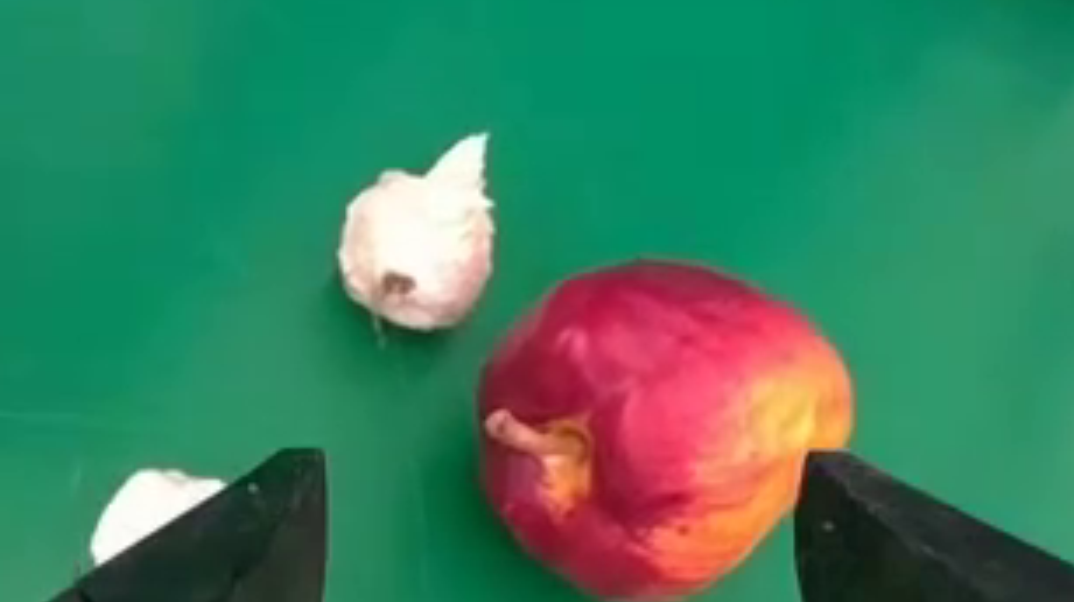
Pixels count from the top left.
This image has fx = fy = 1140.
Prompt: To stack the bulb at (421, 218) on top of the red apple, which way across the picture must the bulb be moved, left or right?
[A] left
[B] right
Response: [B]

Prompt: For a person standing opposite the camera and facing it, which side of the bulb is the red apple on from their point of view, right or left?
[A] right
[B] left
Response: [B]

Prompt: With y growing downward, would a filter keeping objects whose y is greater than the y of the red apple keep the bulb?
[A] no
[B] yes
Response: [A]

